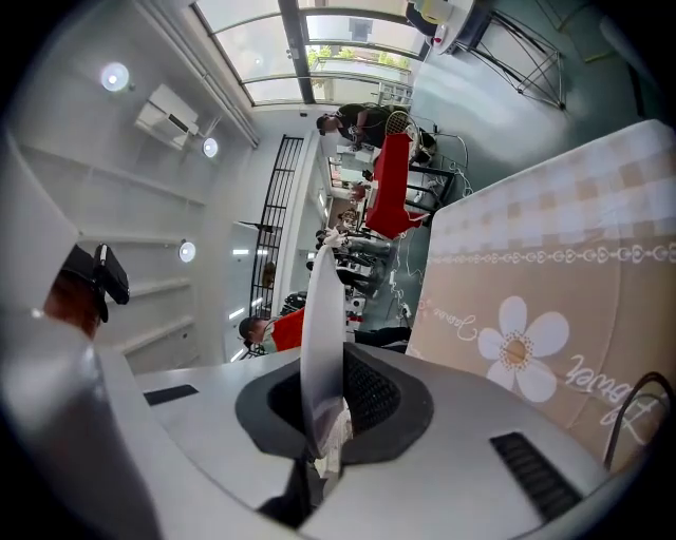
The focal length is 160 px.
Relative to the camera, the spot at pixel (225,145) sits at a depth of 4.0 metres.
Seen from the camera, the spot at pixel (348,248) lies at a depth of 2.9 metres.
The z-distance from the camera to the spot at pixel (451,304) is 0.4 metres.
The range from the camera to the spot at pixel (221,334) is 5.2 metres.
